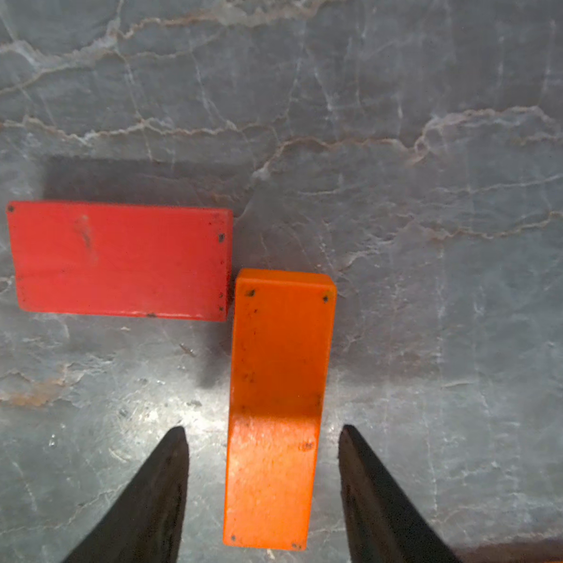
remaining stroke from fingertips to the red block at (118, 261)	19 millimetres
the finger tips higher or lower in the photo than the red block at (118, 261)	Lower
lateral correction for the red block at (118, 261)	Left
